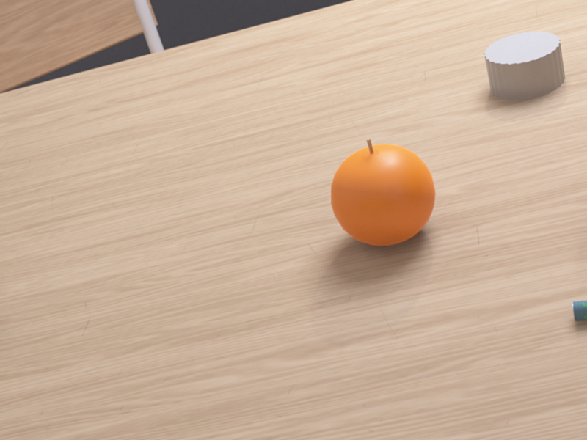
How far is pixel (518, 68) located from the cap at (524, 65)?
Approx. 5 millimetres.
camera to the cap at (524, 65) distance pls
Approx. 745 millimetres.
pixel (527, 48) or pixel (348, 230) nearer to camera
Pixel (348, 230).
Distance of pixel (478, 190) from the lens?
Approx. 667 millimetres.
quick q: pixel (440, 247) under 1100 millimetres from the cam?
Yes.
